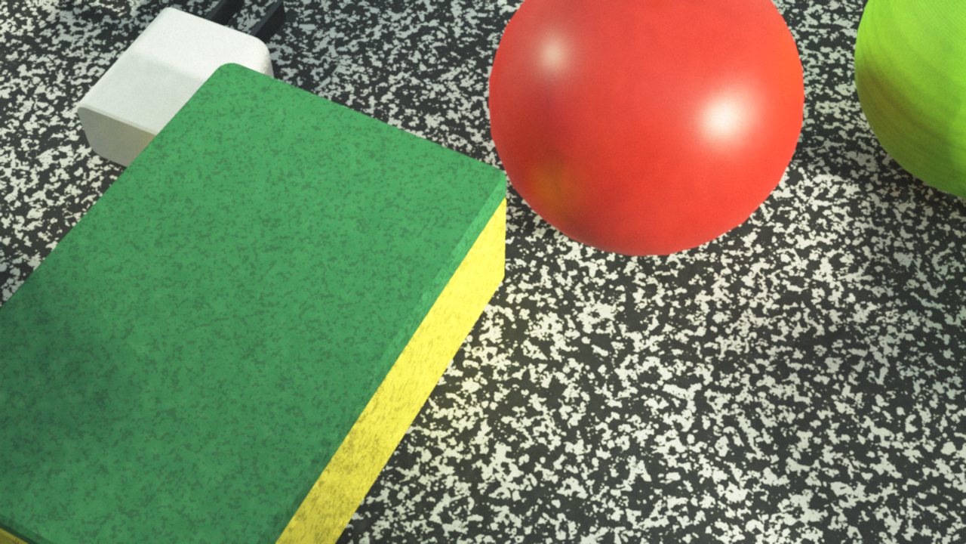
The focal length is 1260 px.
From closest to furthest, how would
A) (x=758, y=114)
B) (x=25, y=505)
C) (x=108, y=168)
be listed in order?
(x=25, y=505) → (x=758, y=114) → (x=108, y=168)

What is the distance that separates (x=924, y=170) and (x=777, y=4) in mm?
77

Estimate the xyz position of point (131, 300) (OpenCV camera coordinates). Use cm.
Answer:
(-6.5, 0.5, 23.3)

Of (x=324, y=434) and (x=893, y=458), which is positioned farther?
(x=893, y=458)

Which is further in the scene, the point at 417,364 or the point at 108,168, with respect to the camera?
the point at 108,168

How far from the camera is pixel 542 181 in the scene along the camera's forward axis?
0.831 ft

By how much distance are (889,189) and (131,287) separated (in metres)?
0.17

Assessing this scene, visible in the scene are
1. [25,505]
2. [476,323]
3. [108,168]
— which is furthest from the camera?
[108,168]

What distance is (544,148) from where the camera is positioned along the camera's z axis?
248 mm

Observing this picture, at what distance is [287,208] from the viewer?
0.25 metres

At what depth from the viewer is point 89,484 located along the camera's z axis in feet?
0.69

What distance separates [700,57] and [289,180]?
0.08 metres

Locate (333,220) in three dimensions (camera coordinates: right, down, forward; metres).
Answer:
(-0.029, -0.010, 0.244)

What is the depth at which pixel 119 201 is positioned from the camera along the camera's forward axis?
0.811ft

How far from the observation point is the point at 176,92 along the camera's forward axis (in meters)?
0.29

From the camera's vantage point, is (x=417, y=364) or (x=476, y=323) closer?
(x=417, y=364)

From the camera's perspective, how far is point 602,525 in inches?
9.66

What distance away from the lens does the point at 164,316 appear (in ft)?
0.76

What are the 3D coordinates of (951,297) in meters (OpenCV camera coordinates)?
(0.103, 0.006, 0.277)

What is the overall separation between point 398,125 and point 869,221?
0.369 ft

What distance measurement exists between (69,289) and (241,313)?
3.3 cm

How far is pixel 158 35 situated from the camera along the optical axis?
29.8 cm
